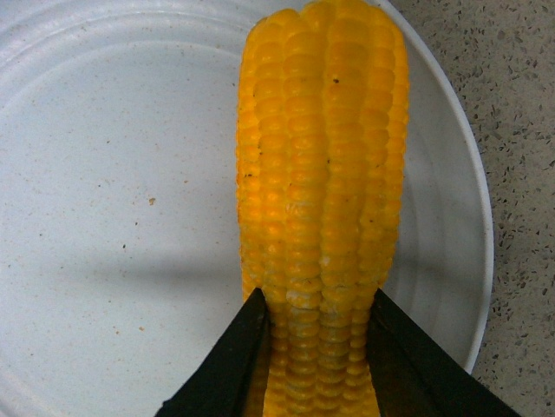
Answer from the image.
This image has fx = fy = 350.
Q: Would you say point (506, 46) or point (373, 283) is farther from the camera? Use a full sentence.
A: Looking at point (506, 46) and point (373, 283), the one further back is point (506, 46).
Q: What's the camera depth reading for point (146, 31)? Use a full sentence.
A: Point (146, 31) sits 0.119 meters from the camera.
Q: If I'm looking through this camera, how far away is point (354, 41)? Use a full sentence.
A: Seen from the camera, point (354, 41) lies at a depth of 0.075 meters.
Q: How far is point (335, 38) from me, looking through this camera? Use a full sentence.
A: The distance between the lens and point (335, 38) is 0.075 meters.
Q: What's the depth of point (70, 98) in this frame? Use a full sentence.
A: Seen from the camera, point (70, 98) lies at a depth of 0.123 meters.
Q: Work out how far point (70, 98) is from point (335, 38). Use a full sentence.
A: The segment joining point (70, 98) and point (335, 38) has a length of 0.099 meters.
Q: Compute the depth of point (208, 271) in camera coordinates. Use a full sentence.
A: The estimated depth of point (208, 271) from the camera is 0.133 meters.
